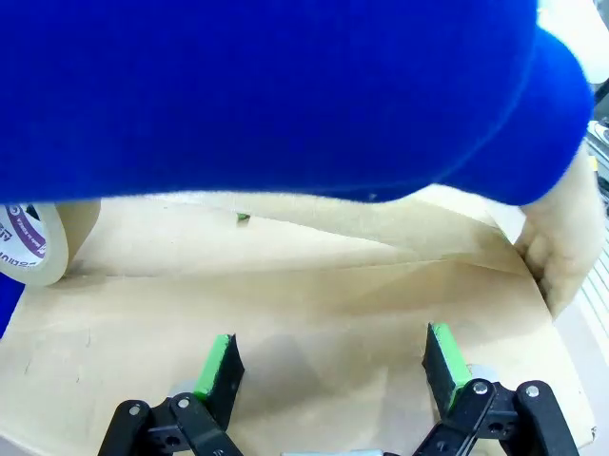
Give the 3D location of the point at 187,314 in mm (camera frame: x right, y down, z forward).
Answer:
(-66, 47, 185)

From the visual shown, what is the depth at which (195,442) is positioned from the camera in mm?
82

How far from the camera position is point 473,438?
7.7 cm

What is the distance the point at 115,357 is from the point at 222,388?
9.2 centimetres

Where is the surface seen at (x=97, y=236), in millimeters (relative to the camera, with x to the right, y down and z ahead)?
(-182, 3, 266)

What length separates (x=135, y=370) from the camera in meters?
0.158

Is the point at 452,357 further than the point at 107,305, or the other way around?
the point at 107,305

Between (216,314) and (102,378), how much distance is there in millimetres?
76

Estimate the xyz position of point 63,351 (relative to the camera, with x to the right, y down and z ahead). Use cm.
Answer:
(-14.8, 7.2, 16.7)

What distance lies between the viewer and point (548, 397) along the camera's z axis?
0.075 meters

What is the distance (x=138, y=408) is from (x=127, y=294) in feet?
0.414

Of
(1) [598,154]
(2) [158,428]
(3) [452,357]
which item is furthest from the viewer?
(1) [598,154]

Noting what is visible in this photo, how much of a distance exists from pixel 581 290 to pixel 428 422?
496 millimetres

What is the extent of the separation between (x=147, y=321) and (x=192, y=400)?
0.339 ft

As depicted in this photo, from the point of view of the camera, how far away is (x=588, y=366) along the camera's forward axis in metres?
0.214

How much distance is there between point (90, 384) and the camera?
0.150 m

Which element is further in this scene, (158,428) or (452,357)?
(452,357)

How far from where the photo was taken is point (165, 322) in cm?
18.3

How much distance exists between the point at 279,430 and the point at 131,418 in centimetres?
6.7

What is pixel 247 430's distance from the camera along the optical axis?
13.2cm

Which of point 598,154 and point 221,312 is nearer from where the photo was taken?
point 221,312

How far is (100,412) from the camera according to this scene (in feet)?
0.452

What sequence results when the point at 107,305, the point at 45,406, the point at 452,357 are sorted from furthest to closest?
the point at 107,305 > the point at 45,406 > the point at 452,357
